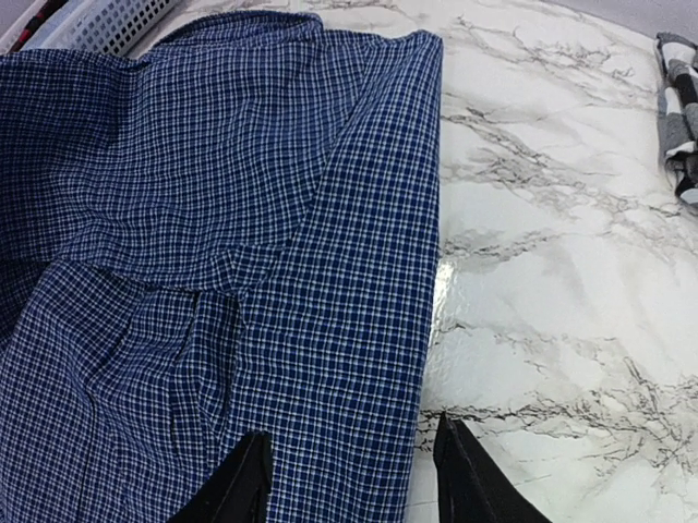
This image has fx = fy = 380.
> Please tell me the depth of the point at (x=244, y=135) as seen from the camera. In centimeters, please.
24.6
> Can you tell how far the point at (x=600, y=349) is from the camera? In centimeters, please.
17.6
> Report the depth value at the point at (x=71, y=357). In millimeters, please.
198
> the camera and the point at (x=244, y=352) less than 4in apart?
no
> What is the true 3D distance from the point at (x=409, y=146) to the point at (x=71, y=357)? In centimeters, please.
25.7
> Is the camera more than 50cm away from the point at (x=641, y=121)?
no
